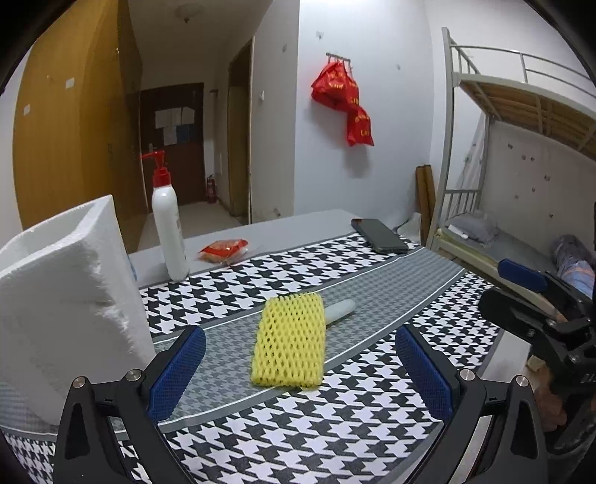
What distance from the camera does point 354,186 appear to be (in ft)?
5.218

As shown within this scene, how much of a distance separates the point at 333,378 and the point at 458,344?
0.533ft

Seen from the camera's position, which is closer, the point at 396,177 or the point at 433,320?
the point at 433,320

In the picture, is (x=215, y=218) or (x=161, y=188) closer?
(x=161, y=188)

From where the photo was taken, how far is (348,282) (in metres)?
0.334

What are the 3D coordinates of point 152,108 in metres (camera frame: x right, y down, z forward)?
(-2.208, -2.257, 2.355)

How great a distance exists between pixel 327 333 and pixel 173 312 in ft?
0.648

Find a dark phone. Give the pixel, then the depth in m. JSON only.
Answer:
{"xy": [379, 235], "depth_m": 0.458}

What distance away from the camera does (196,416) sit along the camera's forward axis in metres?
0.149

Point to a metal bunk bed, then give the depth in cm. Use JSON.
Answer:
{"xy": [448, 124], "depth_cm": 92.1}

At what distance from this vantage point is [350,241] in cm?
46.1

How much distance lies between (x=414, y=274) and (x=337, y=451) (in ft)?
1.007

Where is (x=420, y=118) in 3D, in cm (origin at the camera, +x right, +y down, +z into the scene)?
(112.9, -131.8, 162.9)

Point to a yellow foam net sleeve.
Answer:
(289, 340)

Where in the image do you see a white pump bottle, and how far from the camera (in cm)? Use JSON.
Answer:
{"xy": [168, 220], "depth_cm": 27.8}

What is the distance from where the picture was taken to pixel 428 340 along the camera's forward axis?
8.97 inches

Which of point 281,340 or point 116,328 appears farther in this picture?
point 281,340

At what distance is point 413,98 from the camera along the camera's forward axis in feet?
4.887

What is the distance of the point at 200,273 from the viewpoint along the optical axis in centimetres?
34.6

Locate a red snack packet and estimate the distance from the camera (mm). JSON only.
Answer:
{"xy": [222, 248], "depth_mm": 372}

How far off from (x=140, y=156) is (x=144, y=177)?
344 millimetres

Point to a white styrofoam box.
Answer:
[63, 309]

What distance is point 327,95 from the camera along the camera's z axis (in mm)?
1076
